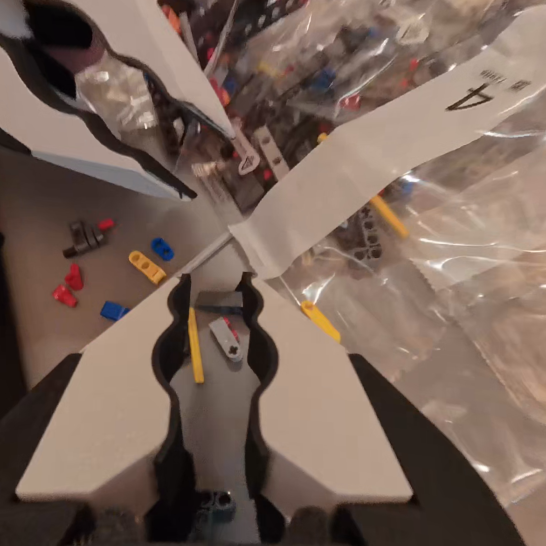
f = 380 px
Question: In terms of depth, which comes first from the camera: the spot at pixel <425, 261> or the spot at pixel <60, 369>?
Answer: spot at pixel <60, 369>

Question: In terms of depth, which comes first from the camera: the spot at pixel <307, 46> or the spot at pixel <466, 192>?
Answer: spot at pixel <466, 192>

Question: In terms of depth, which comes first from the camera: the spot at pixel <425, 342> or the spot at pixel <487, 57>?
Answer: spot at pixel <425, 342>

Question: Determine whether the spot at pixel <513, 107> is located at a distance greater than 300 mm from the camera. True or false?
Answer: false

